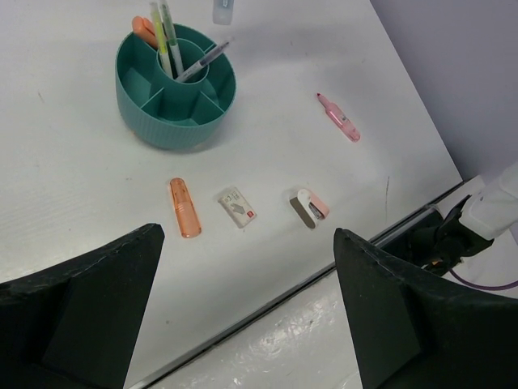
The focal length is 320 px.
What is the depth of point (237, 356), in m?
0.424
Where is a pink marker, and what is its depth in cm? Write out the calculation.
Location: (333, 111)
Edge pixels: (317, 93), (358, 139)
Size in the image = sqrt((358 - 317)^2 + (139 - 93)^2) = 62 px
Physical size: about 11.8 cm
Depth = focal length * physical size / size in the image = 320 * 11.8 / 62 = 60.9 cm
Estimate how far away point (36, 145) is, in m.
0.396
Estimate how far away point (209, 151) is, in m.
0.487
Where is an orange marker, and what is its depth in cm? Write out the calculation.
Location: (189, 224)
Edge pixels: (177, 178), (192, 237)
Size in the image = sqrt((192 - 177)^2 + (237 - 178)^2) = 61 px
Physical size: about 8.6 cm
Depth = focal length * physical size / size in the image = 320 * 8.6 / 61 = 45.1 cm
